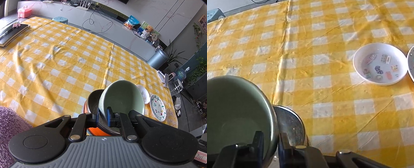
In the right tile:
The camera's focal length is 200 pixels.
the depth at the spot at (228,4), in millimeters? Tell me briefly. The range from the camera to the spot at (228,4) is 1530 millimeters.
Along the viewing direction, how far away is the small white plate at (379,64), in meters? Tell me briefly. In this image, the depth of the small white plate at (379,64) is roughly 0.339 meters.
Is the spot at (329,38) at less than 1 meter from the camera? yes
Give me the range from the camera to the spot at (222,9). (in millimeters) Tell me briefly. From the lens, the spot at (222,9) is about 1556 millimeters away.
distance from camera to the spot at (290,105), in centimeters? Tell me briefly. In camera coordinates, the spot at (290,105) has a depth of 32.3 centimeters.
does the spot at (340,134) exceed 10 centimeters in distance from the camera yes
